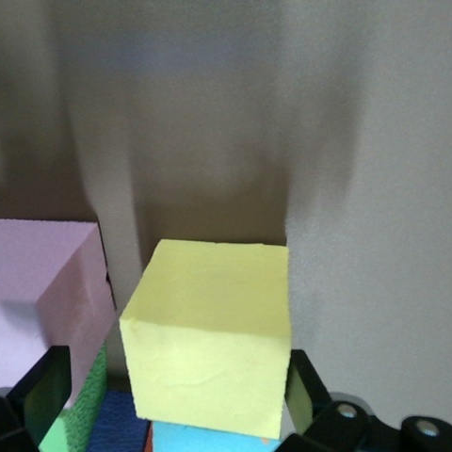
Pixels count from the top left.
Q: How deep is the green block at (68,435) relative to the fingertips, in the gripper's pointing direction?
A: Roughly 11 millimeters.
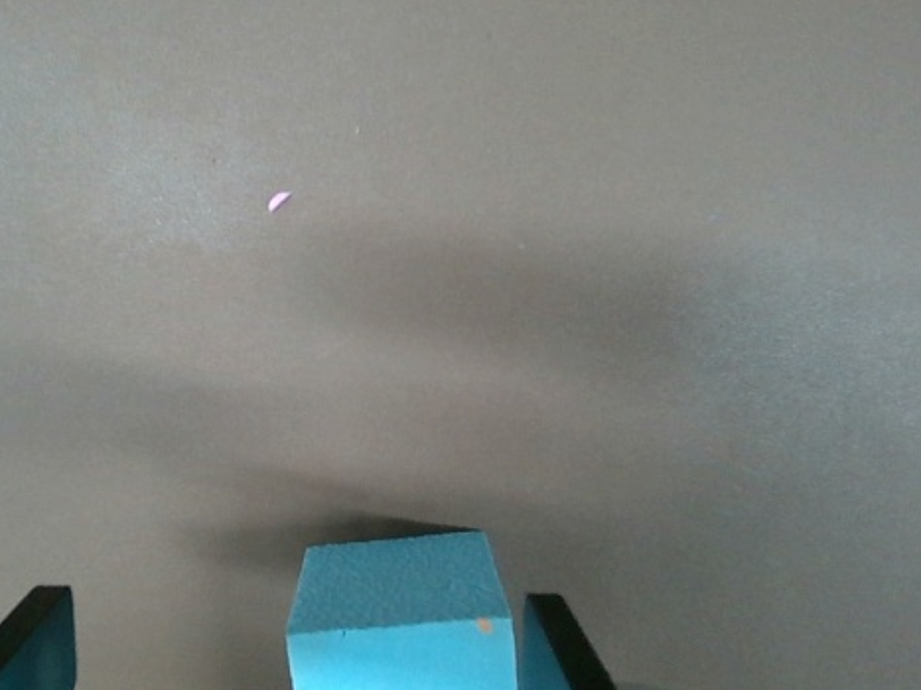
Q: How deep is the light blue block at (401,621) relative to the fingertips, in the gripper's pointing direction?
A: Roughly 33 millimeters.
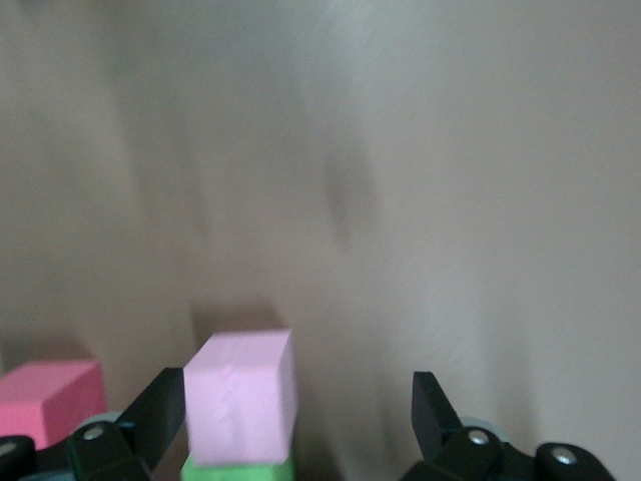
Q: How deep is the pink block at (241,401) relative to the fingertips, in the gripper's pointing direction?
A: Roughly 62 millimeters.
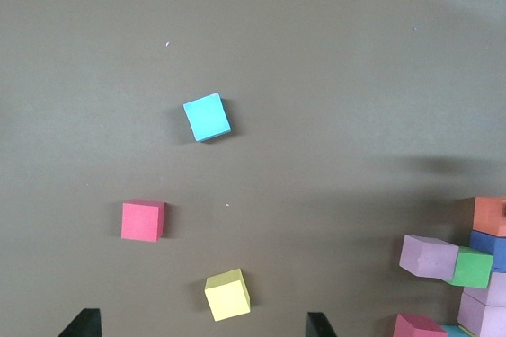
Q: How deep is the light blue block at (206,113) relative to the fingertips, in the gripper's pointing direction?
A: Roughly 400 millimeters.
